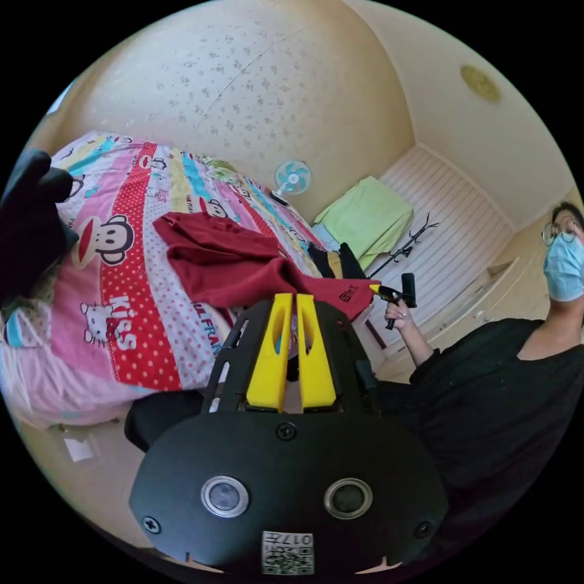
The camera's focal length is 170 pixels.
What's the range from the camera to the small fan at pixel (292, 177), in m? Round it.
1.31
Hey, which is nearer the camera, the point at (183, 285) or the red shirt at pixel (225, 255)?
point at (183, 285)
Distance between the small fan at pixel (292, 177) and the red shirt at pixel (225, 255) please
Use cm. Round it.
134
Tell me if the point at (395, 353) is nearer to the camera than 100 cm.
No.
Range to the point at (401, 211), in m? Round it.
1.71
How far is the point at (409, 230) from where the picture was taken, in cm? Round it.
186
